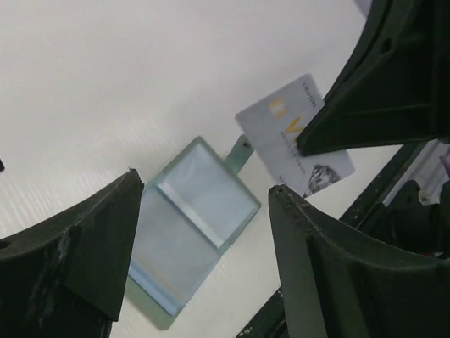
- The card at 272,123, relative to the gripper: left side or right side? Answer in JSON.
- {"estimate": "right"}
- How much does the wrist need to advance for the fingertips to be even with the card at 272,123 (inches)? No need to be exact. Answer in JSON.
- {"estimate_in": 3}
